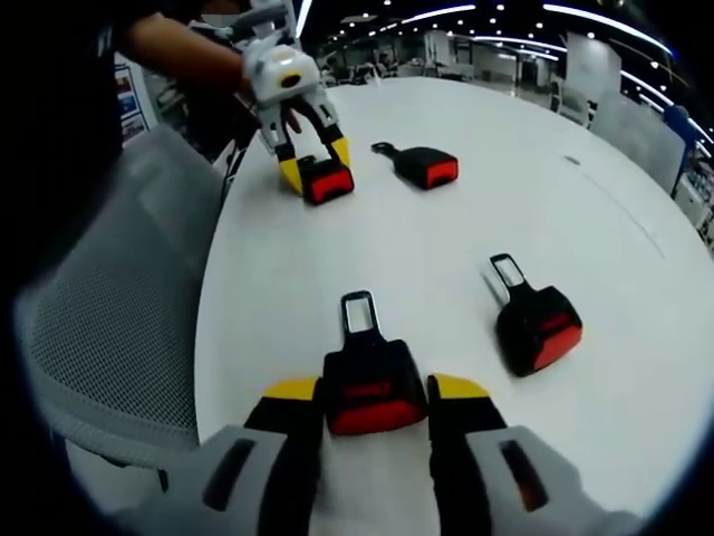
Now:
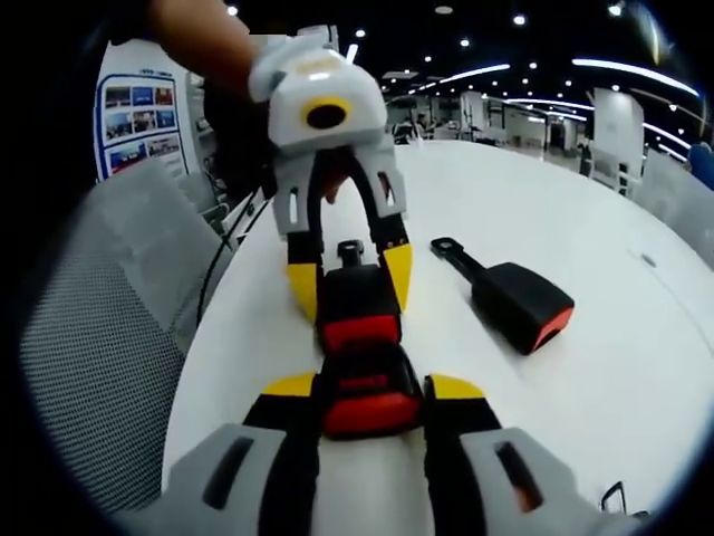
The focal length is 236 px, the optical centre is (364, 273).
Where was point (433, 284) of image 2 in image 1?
[371, 166]
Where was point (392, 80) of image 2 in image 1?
[350, 25]
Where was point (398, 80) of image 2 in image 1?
[357, 24]
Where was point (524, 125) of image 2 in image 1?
[494, 61]
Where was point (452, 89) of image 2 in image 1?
[415, 29]
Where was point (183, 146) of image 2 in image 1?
[149, 123]
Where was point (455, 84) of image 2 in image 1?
[418, 24]
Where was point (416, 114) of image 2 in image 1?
[378, 54]
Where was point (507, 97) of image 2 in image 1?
[474, 35]
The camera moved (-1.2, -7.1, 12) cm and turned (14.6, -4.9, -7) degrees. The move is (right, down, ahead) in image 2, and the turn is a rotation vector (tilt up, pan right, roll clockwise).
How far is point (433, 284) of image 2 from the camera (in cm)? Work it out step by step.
Same point in image 1: (371, 166)
Lens distortion: too large to triangulate
Estimated depth ~ 19.6 cm
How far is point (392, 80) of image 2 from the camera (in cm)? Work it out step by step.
Same point in image 1: (350, 25)
Lens distortion: too large to triangulate
Estimated depth ~ 476.7 cm
